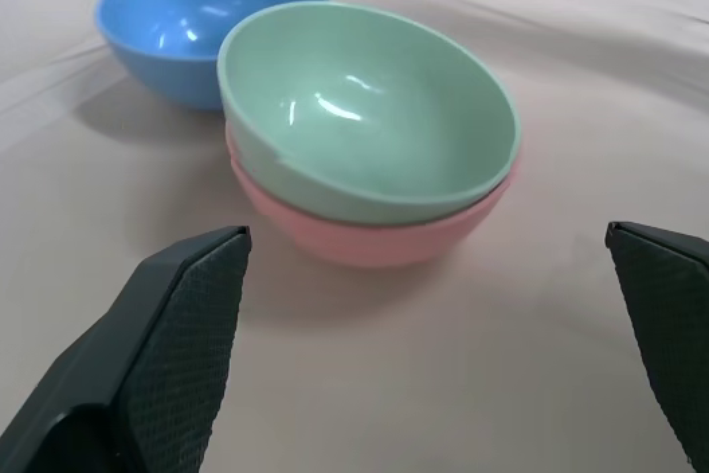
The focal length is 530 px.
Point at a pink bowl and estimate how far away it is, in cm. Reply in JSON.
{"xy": [359, 246], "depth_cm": 20.8}
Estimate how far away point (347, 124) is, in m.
0.295
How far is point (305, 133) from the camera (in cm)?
28.2
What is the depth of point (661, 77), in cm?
38.0
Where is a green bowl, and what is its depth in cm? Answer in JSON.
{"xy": [368, 120], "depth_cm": 29.8}
